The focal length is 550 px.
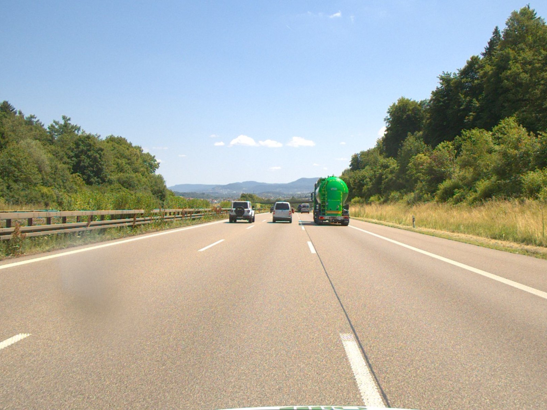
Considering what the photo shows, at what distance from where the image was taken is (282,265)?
13706mm

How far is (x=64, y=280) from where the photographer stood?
10.8 metres

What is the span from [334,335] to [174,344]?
1841 millimetres

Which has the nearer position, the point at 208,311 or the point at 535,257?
the point at 208,311

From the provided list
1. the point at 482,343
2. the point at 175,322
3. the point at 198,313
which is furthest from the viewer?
the point at 198,313

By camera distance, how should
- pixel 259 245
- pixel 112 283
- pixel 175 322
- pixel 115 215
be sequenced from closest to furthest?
pixel 175 322, pixel 112 283, pixel 259 245, pixel 115 215

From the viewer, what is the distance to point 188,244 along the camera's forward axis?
20.2 m

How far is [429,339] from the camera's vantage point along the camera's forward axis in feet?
20.4

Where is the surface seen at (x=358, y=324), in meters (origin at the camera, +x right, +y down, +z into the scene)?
(1.08, 1.45, 6.97)

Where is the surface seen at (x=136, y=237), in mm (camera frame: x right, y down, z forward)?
(-5892, 1323, 23939)

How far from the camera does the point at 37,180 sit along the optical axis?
80793 millimetres

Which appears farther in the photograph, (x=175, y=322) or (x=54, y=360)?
(x=175, y=322)

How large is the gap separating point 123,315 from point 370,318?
10.8 ft

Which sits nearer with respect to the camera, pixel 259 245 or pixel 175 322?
pixel 175 322

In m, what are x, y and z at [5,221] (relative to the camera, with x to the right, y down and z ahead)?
(-8.26, 0.48, 17.38)

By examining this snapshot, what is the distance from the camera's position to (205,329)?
6662mm

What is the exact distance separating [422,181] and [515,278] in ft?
183

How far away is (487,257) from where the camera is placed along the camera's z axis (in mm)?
16219

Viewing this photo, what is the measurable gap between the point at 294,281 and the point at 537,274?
571 centimetres

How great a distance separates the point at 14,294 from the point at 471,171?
4659 cm

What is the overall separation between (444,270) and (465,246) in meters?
8.34

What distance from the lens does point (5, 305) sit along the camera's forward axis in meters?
8.18

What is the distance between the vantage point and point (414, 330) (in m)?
6.63
